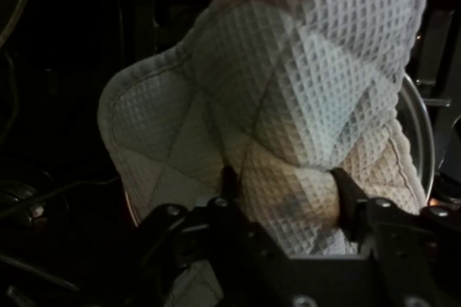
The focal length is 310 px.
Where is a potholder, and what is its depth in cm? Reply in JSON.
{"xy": [281, 93], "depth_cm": 12.6}
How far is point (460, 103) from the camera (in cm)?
21.7
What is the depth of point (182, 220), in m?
0.113
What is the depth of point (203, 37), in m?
0.137
